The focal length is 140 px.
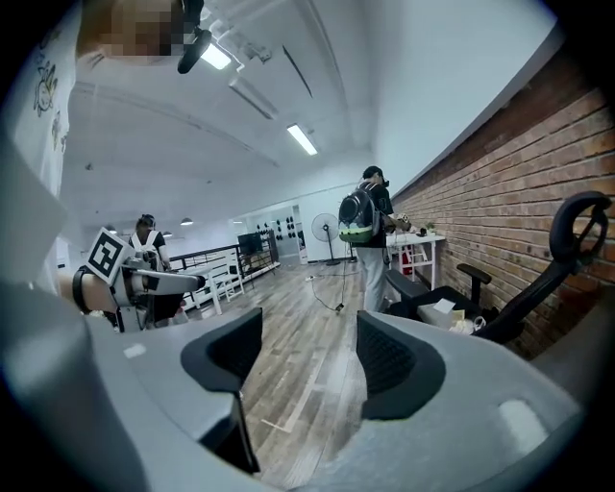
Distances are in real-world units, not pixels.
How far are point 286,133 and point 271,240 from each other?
287.0cm

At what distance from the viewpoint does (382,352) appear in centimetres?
5.9

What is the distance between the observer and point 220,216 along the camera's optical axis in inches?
163.15

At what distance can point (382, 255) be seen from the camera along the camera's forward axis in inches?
43.35

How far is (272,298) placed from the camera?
7.526ft

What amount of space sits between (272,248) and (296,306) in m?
2.639

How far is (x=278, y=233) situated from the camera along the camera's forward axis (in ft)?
14.594

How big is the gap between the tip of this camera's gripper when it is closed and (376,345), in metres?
0.060

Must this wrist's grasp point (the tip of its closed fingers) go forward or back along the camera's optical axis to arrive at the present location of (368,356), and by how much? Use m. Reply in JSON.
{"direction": "back", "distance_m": 0.036}

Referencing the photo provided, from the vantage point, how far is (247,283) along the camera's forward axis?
3266 millimetres

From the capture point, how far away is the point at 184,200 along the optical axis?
11.561 feet

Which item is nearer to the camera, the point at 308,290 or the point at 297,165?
the point at 308,290

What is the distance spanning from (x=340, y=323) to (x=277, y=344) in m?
0.663

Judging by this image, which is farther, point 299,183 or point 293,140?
point 299,183

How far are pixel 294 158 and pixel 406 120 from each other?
10.545ft

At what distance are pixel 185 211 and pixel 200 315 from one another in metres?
3.301

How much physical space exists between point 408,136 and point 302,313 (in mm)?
2326

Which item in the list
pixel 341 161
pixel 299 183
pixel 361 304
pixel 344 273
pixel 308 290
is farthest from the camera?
pixel 299 183

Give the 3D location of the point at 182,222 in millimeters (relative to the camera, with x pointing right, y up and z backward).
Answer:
(-3682, 572, -3495)

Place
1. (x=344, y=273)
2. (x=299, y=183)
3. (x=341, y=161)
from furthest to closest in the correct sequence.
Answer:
(x=299, y=183)
(x=341, y=161)
(x=344, y=273)

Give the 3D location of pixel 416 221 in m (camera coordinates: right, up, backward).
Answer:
(1.525, 0.288, -1.775)

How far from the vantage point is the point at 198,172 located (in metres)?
3.236

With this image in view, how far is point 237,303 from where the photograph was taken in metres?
2.254

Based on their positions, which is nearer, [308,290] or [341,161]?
[308,290]

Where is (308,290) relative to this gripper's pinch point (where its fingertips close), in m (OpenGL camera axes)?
(0.023, -0.763, -2.272)

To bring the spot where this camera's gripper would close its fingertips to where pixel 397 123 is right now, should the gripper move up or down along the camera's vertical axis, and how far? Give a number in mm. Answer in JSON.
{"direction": "up", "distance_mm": 1432}

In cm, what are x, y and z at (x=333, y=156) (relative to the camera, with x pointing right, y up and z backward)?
(68.6, 227.3, -352.3)
